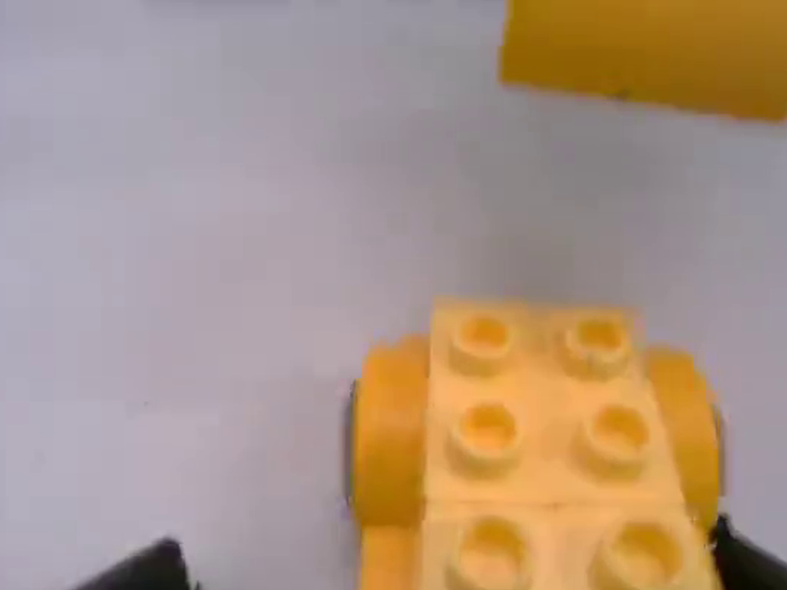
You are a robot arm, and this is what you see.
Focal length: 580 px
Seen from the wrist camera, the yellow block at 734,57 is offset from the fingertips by 3.4 cm right.
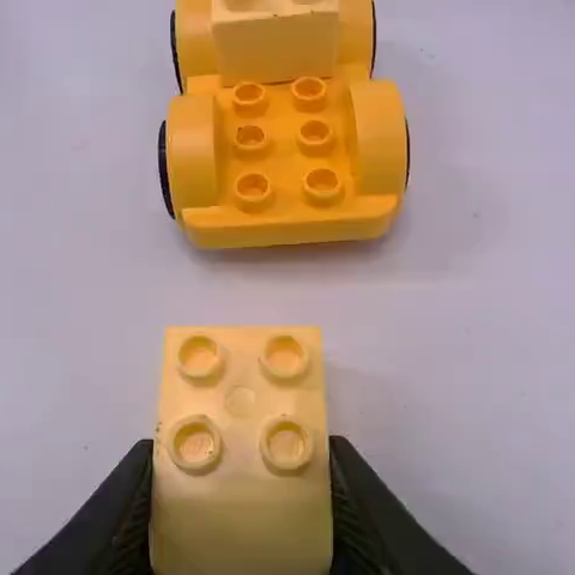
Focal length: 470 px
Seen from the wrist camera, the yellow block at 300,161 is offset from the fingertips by 1.3 cm right.
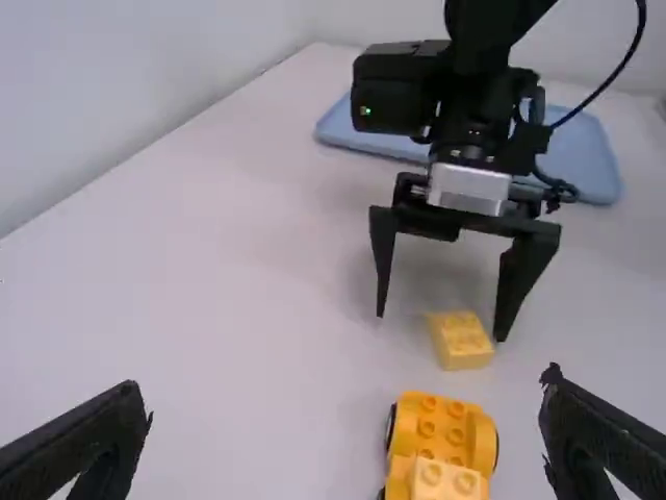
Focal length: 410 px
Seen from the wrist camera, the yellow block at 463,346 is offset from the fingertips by 8.4 cm right.
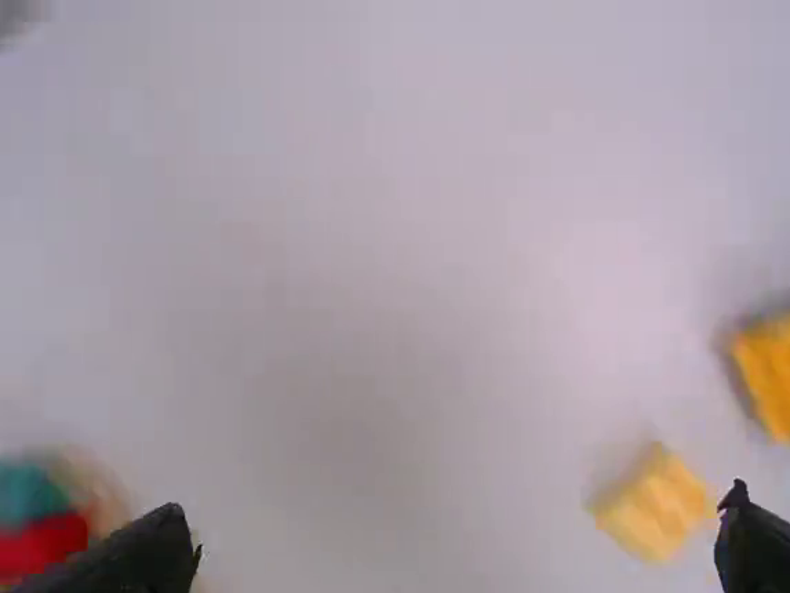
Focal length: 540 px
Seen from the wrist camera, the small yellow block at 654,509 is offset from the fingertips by 9.9 cm right.
